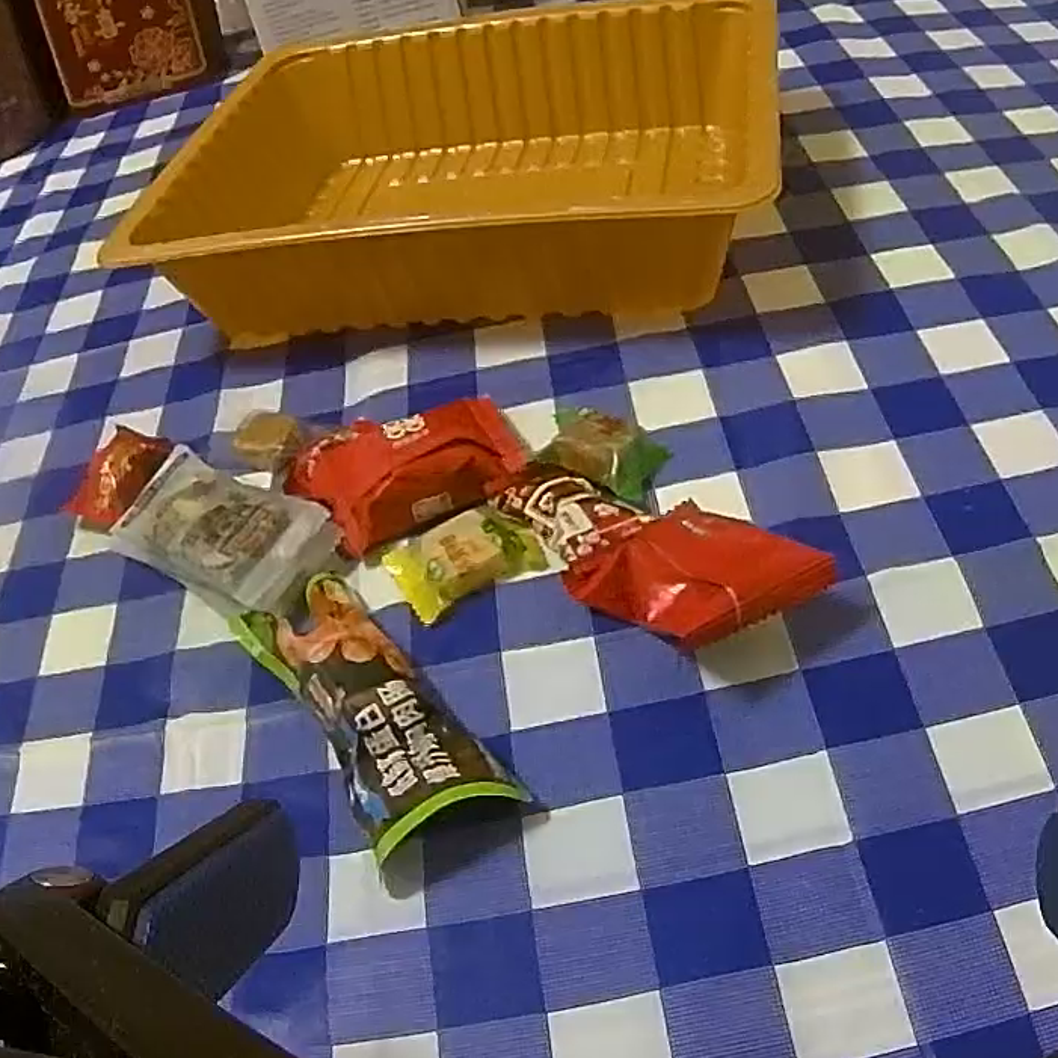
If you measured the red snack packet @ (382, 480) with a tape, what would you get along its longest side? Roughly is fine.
Roughly 69 mm.

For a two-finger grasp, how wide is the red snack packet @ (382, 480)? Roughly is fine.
Roughly 36 mm.

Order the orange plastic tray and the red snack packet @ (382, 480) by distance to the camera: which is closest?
The red snack packet.

